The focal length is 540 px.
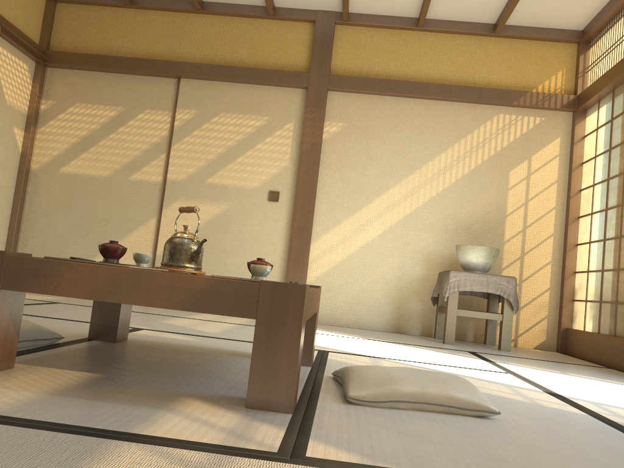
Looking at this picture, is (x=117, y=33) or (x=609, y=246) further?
(x=117, y=33)

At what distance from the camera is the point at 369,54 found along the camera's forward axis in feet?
17.2

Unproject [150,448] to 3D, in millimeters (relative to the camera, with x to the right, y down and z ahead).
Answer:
(-318, 421, 1061)

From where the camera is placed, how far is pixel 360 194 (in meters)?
5.11

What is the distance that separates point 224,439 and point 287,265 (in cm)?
384

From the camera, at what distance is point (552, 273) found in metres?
4.94

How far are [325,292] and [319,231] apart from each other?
1.86 feet

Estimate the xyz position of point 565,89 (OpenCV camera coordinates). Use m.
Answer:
(2.39, -1.36, 5.09)

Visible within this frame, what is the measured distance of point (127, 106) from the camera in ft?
17.6

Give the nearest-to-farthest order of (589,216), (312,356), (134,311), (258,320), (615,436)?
(258,320) → (615,436) → (312,356) → (134,311) → (589,216)

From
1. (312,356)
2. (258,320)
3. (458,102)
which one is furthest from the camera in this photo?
(458,102)

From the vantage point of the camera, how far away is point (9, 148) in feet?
16.7

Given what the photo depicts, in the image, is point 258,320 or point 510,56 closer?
point 258,320

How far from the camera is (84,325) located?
9.52 feet

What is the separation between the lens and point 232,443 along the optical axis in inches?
45.2

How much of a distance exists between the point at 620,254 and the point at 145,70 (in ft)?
14.8

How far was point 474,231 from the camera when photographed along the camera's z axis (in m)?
5.01

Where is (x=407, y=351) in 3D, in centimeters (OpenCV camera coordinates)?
(60, 74, 339)

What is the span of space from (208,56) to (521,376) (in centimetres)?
414

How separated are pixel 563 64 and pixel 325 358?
4049mm

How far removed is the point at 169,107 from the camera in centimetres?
533

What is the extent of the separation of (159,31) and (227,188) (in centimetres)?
174
